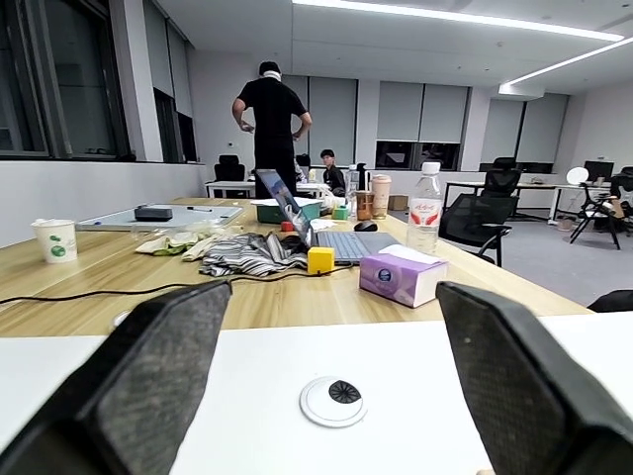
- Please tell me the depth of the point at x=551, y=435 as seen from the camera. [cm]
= 5.0
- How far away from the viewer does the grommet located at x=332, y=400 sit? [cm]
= 25.6
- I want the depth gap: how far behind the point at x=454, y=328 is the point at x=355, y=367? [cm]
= 21.2
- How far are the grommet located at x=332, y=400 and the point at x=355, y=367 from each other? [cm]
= 4.9
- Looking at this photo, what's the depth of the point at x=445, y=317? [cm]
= 8.9
